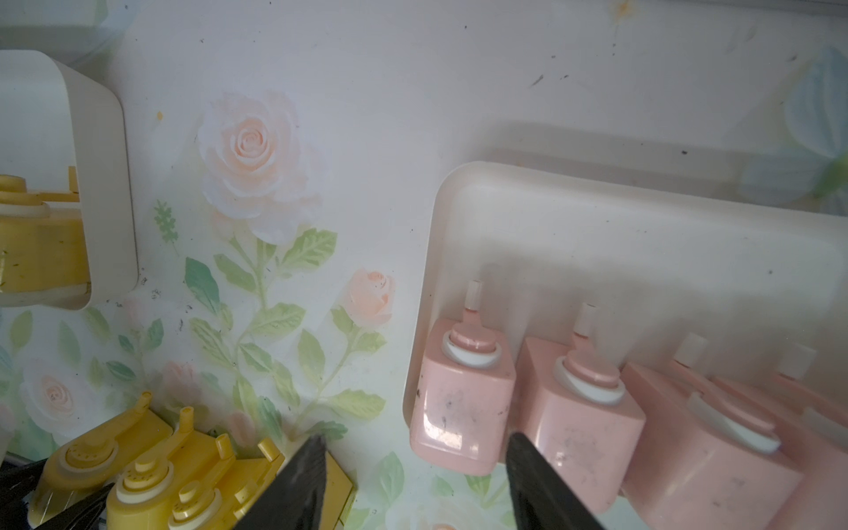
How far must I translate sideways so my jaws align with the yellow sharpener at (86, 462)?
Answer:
279 mm left.
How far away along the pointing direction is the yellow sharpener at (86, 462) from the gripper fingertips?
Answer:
Approximately 93 mm.
